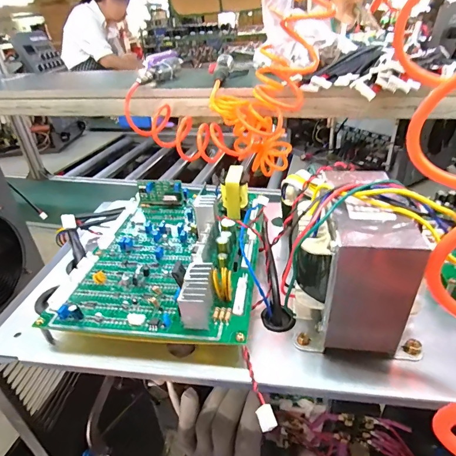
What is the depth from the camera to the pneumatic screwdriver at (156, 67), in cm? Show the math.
Opposite edges: (138, 73), (182, 62)
True span parallel to the image plane ≈ 10.9 cm
Span in the image = √((182 - 138)² + (73 - 62)²) = 45 px
Focal length ≈ 330 px
Distance = focal length × true span / span in the image = 330 × 10.9 / 45 = 79.9 cm
